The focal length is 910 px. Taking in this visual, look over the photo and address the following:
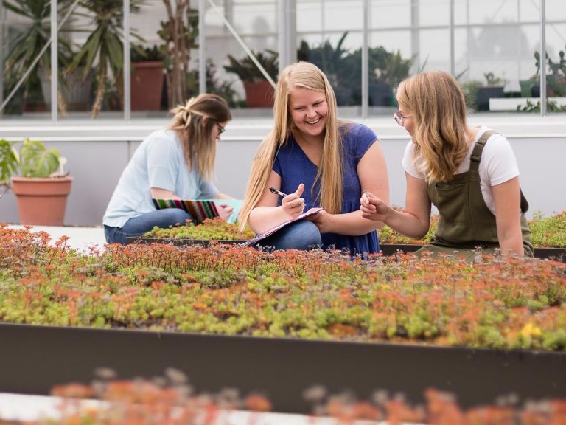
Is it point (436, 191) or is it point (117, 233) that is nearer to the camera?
point (436, 191)

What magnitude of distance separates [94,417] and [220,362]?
3.62ft

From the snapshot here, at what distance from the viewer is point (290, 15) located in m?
10.8

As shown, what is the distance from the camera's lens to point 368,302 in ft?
11.4

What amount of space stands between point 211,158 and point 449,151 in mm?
2845

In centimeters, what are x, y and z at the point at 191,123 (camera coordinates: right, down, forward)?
(-66, -64, 658)

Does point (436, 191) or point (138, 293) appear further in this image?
point (436, 191)

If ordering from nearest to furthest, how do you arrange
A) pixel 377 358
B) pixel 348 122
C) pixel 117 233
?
pixel 377 358
pixel 348 122
pixel 117 233

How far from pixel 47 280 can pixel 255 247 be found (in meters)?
1.22

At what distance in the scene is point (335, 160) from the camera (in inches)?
186

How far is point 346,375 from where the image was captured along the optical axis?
9.63 feet

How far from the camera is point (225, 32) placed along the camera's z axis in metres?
11.0

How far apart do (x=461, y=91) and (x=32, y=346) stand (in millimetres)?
2288

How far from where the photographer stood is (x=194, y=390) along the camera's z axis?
310 centimetres

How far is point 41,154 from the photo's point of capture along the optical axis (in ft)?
36.2

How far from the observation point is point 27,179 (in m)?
10.8

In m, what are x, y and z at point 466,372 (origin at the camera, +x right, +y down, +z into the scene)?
(0.58, 0.50, 2.85)

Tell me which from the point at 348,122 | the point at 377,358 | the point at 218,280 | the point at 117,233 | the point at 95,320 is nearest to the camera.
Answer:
the point at 377,358

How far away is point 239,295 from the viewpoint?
12.2 ft

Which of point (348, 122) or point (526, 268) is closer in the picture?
point (526, 268)

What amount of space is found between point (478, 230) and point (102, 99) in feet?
26.5

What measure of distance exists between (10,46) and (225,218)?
651 cm

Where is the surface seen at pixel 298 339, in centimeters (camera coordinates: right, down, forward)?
(5, 41, 296)
